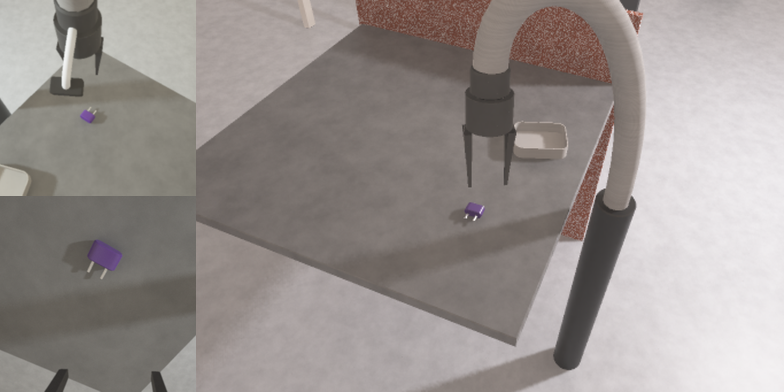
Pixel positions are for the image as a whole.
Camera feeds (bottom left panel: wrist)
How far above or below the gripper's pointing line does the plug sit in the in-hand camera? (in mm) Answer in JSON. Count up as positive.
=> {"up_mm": 77}
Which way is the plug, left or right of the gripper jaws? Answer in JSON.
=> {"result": "left"}
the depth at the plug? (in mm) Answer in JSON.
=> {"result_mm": 220}
